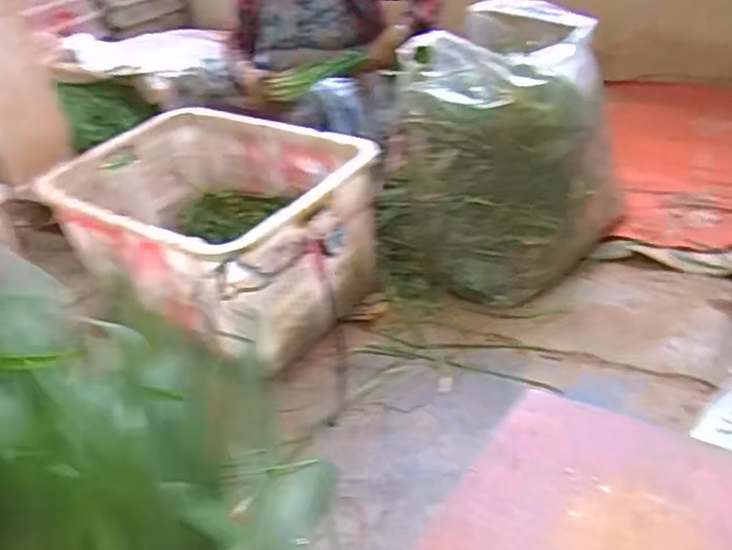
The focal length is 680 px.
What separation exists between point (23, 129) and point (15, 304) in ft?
2.231

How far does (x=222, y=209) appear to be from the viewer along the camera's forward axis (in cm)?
175.8

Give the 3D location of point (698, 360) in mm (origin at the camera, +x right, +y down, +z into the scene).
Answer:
(622, 160, 1280)

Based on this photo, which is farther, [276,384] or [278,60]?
[278,60]

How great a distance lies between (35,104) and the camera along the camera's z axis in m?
2.098

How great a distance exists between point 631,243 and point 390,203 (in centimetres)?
63.8

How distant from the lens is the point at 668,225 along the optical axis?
1.735 metres

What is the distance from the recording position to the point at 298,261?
1.321 m

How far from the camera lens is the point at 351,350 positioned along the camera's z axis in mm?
1483

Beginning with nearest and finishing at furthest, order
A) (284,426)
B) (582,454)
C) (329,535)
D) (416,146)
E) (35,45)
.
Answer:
(582,454) → (329,535) → (284,426) → (416,146) → (35,45)

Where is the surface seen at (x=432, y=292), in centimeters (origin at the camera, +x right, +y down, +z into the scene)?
(15.2, 4.1, 157.7)

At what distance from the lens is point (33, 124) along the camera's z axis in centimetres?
209.0

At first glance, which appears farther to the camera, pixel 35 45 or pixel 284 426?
pixel 35 45

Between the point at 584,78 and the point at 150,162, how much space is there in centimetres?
107.9

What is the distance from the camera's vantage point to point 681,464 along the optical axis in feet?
2.467

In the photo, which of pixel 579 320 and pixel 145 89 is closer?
pixel 579 320

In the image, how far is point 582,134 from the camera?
1.411m

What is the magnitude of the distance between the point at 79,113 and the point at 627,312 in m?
1.870

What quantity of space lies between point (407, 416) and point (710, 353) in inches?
22.72

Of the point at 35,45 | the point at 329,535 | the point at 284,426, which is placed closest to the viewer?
the point at 329,535

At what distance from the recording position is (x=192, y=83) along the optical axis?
1.904 meters

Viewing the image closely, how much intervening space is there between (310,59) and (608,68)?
1263 millimetres

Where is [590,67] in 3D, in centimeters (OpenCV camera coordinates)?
(48.3, -44.8, 147.7)
